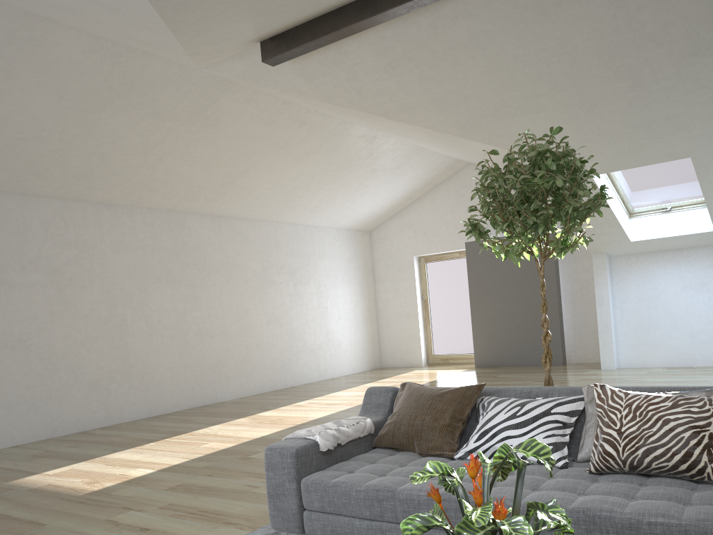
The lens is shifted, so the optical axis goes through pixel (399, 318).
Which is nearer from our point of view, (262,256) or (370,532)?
(370,532)

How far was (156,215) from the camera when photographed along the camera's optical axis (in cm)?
838

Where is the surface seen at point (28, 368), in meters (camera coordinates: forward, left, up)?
(6.88, 4.13, -0.56)

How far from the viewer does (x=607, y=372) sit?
346 inches

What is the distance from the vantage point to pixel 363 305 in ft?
40.0

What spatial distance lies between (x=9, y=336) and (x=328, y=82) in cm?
440

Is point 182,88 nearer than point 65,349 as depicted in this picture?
Yes

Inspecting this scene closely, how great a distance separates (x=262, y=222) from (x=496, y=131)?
478 centimetres

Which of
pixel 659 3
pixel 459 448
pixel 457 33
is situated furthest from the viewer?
pixel 457 33

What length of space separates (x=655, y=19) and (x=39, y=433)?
7.38m

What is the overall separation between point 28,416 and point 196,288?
2.79 m

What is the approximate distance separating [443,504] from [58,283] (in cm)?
651

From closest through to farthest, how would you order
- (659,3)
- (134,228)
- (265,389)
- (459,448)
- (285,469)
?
(285,469)
(459,448)
(659,3)
(134,228)
(265,389)

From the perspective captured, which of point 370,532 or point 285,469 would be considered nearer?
point 370,532

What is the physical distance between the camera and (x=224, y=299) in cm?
927

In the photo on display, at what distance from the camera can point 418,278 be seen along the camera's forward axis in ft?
39.7

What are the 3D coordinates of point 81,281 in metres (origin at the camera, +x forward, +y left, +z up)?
(7.45, 3.84, 0.45)

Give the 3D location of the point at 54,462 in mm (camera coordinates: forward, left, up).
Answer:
(5641, 3146, -1308)

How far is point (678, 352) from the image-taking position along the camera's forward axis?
8.71 metres

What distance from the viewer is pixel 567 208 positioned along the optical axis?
3057 millimetres

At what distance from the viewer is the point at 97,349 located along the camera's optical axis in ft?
24.8

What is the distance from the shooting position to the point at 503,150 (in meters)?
7.11

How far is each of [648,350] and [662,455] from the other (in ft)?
23.6
